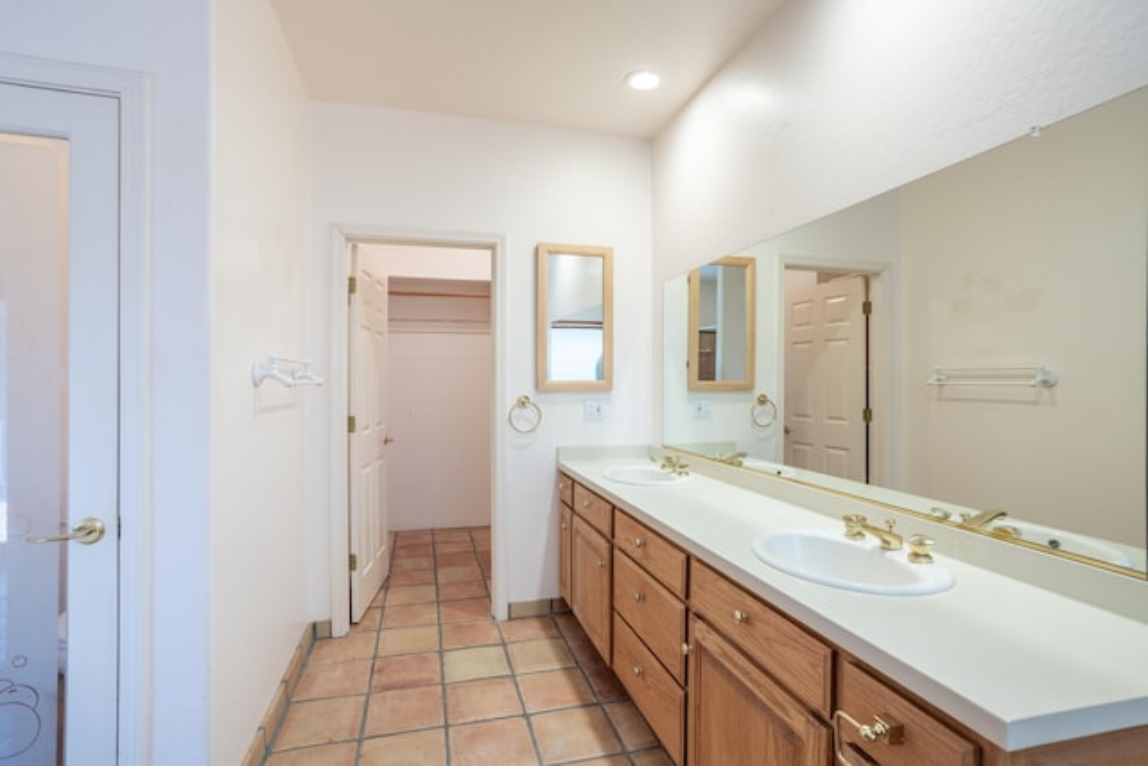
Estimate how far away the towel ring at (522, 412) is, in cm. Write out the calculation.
Endpoints: (524, 394), (524, 435)
True span ≈ 21.1 cm
Span in the image = 435 − 394 = 41 px
Focal length ≈ 520 px
Distance = focal length × true span / span in the image = 520 × 21.1 / 41 = 267.6 cm
